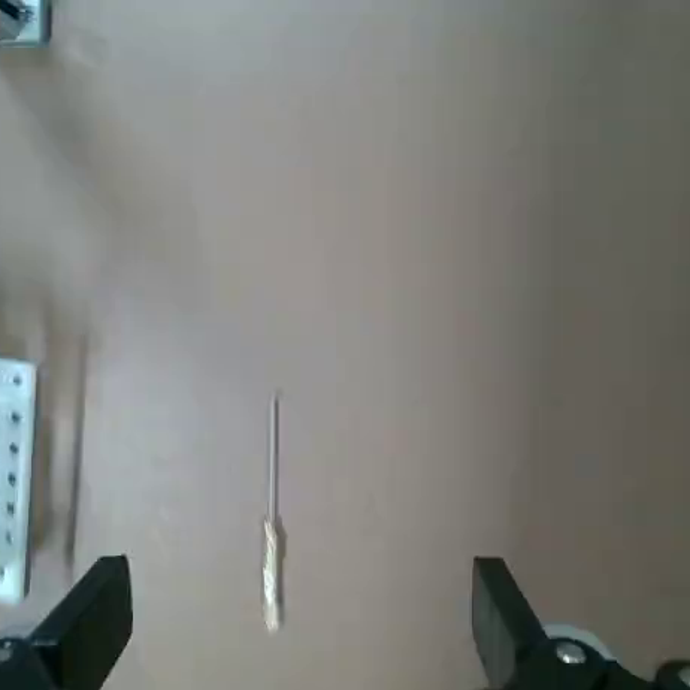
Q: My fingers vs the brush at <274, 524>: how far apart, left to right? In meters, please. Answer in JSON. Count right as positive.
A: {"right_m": -0.045}
